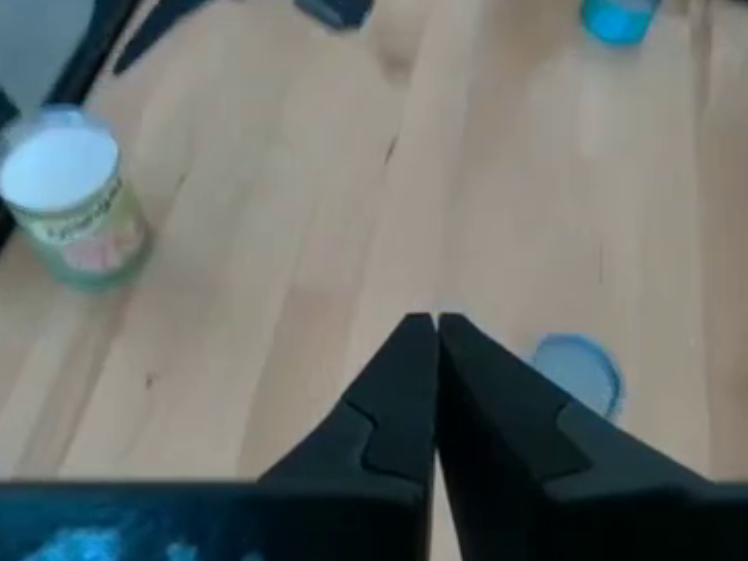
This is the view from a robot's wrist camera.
Operator: What's the grasp width for the green can near column 54, row 153?
Robot: 5.7cm
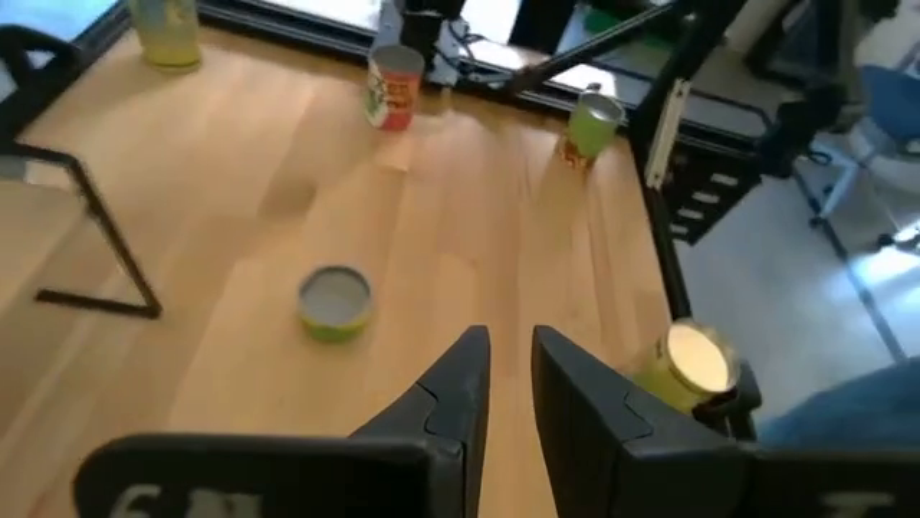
Operator: What's the grasp width for the low yellow-green can near column 334, row 294?
Robot: 6.2cm
